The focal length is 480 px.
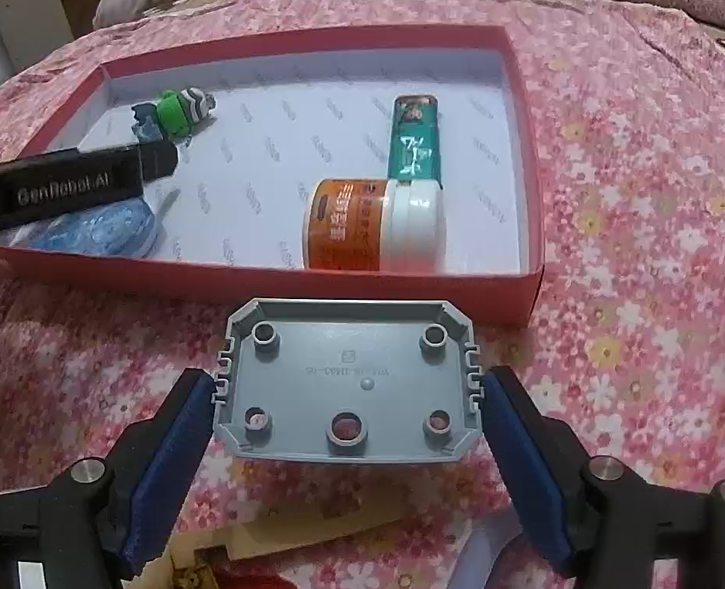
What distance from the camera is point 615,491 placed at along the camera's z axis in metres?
0.068

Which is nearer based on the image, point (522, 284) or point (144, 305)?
point (522, 284)

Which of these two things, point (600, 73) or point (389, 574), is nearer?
point (389, 574)

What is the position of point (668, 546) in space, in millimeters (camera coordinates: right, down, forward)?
(53, 45, 62)

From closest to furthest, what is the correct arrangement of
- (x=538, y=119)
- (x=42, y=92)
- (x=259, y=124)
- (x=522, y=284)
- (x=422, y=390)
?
(x=422, y=390), (x=522, y=284), (x=538, y=119), (x=259, y=124), (x=42, y=92)

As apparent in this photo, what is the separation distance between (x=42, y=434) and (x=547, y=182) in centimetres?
24.7

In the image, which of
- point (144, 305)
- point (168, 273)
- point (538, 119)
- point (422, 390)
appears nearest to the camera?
point (422, 390)

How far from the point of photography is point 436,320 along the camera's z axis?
13.1 centimetres

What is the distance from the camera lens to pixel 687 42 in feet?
0.983

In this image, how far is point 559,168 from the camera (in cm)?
20.4

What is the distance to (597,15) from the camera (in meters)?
0.362

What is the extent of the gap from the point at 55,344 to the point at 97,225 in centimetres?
6.1

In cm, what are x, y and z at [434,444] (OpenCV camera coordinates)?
(1.8, 3.7, 11.2)

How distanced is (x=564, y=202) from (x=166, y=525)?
189 millimetres

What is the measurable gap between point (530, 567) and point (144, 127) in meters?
0.277

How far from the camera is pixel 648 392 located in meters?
0.140

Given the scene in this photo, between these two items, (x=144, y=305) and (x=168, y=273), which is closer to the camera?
(x=168, y=273)

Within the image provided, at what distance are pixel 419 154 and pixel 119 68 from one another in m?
0.235

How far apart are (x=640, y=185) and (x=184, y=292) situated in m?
0.200

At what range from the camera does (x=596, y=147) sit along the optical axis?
0.671 feet

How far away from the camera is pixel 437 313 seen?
13.1cm

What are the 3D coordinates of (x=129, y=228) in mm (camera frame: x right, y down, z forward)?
(-108, -29, 201)

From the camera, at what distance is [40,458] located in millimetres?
155
